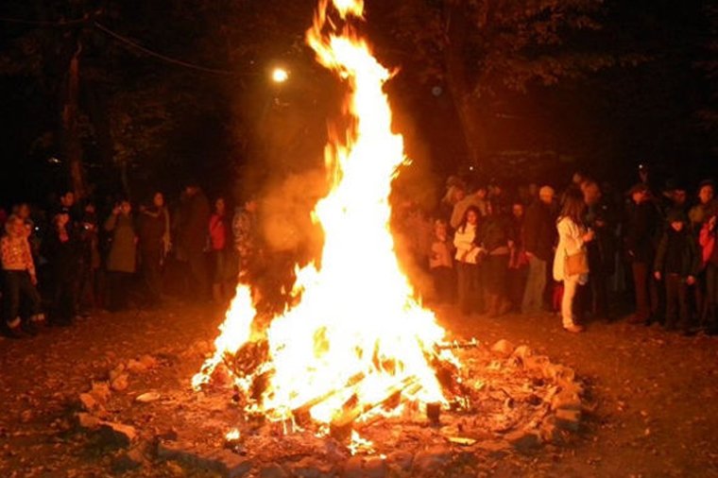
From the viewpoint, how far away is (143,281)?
1530 centimetres

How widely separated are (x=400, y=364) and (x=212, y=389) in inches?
85.2

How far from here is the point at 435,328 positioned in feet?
32.4

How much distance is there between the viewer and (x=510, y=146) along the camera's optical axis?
22094 millimetres

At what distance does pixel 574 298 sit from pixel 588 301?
5.24ft

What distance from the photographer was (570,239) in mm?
11664

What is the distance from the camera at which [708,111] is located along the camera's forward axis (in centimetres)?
1805

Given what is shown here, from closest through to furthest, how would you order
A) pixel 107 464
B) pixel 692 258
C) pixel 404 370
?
pixel 107 464 → pixel 404 370 → pixel 692 258

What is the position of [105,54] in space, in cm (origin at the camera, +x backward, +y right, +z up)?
(-2019, -647, 471)

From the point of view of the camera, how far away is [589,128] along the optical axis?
2142 cm

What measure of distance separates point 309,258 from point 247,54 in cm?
841

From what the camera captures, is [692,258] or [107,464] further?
[692,258]

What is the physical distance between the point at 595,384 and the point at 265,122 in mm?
14285

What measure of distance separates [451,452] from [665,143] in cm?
1598

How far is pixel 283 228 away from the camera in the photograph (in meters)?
14.9

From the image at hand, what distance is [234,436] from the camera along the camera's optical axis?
727 centimetres

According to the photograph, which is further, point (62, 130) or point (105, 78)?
point (105, 78)

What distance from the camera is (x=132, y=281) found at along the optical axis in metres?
15.2

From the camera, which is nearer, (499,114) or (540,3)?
(540,3)

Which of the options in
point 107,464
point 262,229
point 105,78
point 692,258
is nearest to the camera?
point 107,464

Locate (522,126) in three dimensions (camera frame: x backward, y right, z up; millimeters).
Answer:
(-22172, 4591, 3162)

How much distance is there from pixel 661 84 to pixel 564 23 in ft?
12.3

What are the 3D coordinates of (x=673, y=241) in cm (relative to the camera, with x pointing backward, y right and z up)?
(-1155, 458, -3)
